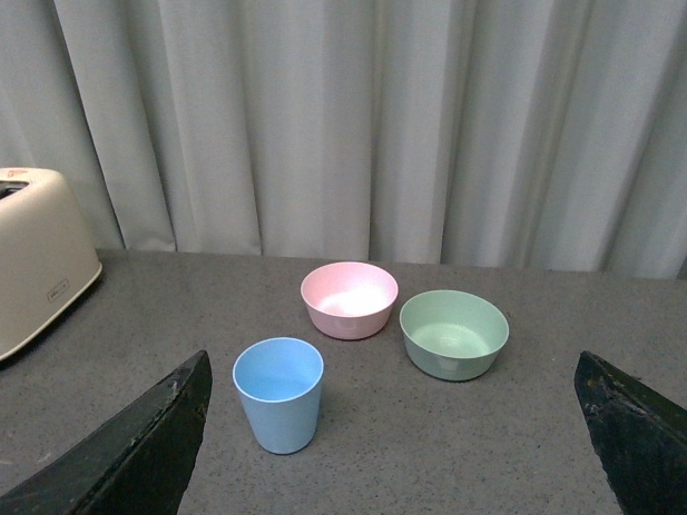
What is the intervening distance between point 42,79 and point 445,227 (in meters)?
0.59

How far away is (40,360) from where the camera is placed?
1.660ft

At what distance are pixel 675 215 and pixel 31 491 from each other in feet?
2.52

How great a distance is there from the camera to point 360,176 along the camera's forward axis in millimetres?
633

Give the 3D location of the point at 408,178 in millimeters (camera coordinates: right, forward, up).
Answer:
(92, 633, 113)

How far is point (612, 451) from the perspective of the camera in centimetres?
8.5

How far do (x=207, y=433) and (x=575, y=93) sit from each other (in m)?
0.61

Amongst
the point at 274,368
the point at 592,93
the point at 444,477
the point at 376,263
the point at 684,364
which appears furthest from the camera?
the point at 376,263

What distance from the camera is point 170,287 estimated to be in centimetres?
63.3

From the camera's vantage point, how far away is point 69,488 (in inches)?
2.40

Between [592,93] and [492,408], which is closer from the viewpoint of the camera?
[492,408]

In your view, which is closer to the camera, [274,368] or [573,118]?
[274,368]

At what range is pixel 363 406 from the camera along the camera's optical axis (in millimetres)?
443

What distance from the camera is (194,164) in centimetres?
62.0

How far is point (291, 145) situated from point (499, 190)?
0.30m

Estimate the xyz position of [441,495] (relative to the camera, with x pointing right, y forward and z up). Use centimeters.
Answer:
(8.1, 36.1, -19.7)

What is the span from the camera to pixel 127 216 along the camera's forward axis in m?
0.69

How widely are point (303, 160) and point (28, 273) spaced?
0.36m

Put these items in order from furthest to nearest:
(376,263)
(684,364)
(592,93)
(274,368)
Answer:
(376,263) > (592,93) > (684,364) > (274,368)

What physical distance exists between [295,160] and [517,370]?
394 millimetres

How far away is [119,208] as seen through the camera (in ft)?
2.23

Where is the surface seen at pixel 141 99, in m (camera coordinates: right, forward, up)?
(-0.275, 0.606, 0.216)

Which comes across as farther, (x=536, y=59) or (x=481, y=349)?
(x=536, y=59)
